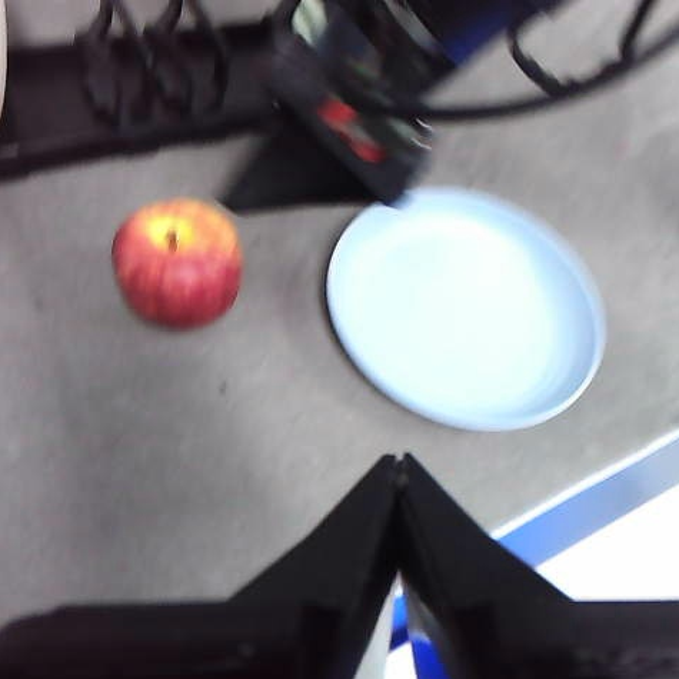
What's the minimum gripper opening that fits around the apple? Measure in cm. No need to be exact. 7
The blue plate — how wide is it in reality? Measure in cm. No need to be exact. 20
The apple @ column 177, row 258 from the blue plate @ column 466, row 310, distance? Measure in cm. No need to be exact. 20
